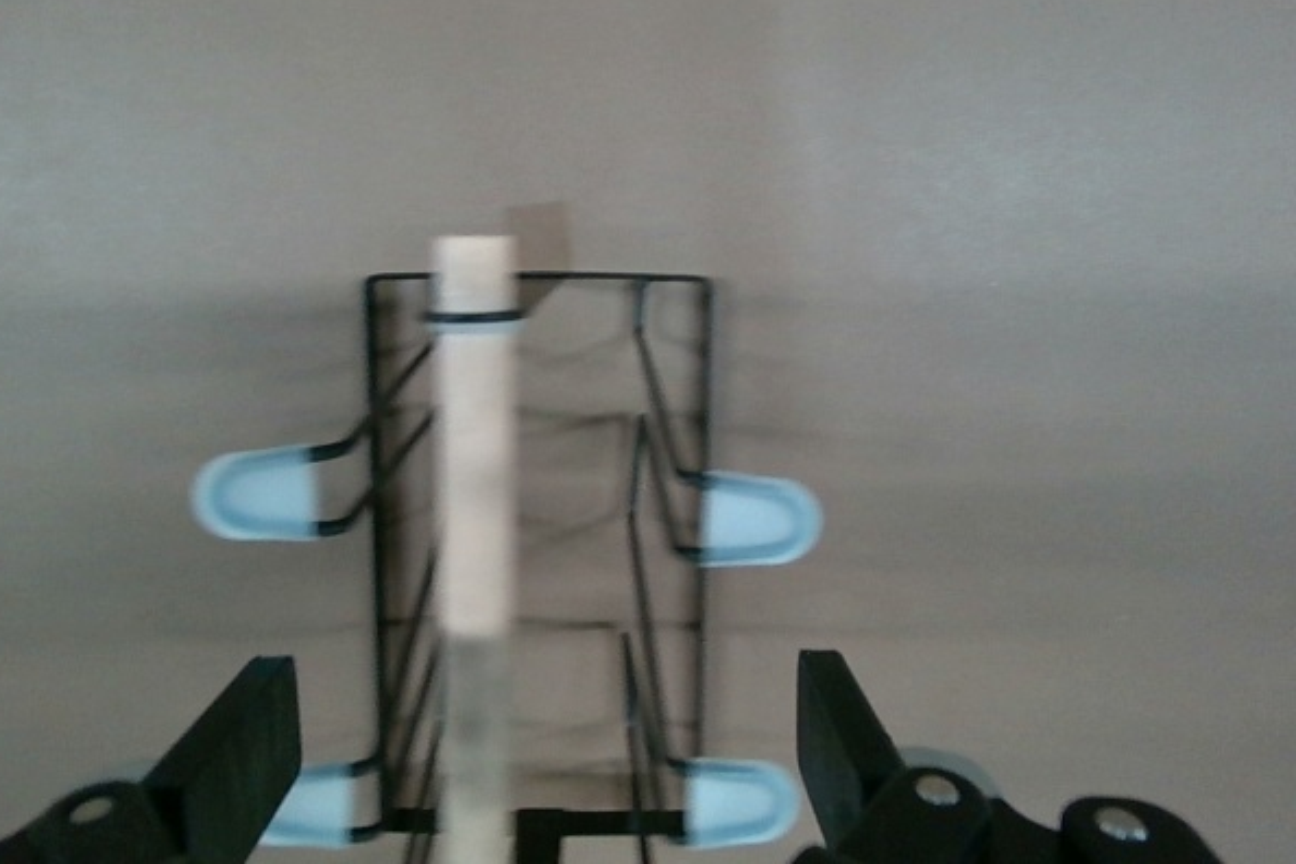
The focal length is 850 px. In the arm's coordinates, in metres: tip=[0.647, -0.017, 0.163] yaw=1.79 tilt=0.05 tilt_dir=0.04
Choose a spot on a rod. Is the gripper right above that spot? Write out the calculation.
Rod: pixel (478, 540)
Going straight down, the gripper lands at: (581, 453)
Offset right in the picture ≈ -0.014 m
Offset up in the picture ≈ 0.023 m, after correcting for the viewing angle (in raw pixels, the point is below the landing spot)
Picture right, in the arm's axes = (cos(yaw), sin(yaw)) = (cos(1.79), sin(1.79)) = (-0.217, 0.976)
Picture up, in the arm's axes = (-sin(yaw), cos(yaw)) = (-0.976, -0.217)
Move = offset right × picture right + offset up × picture up = -0.014 × (-0.217, 0.976) + 0.023 × (-0.976, -0.217) = (-0.019, -0.019) m
Target = tip + move = (0.647, -0.017) + (-0.019, -0.019) = (0.628, -0.036) m
Distance to move = √((-0.019)² + (-0.019)²) = 0.027 m
Lined up (within 0.02 m)? 0.027 ≥ 0.02, so no
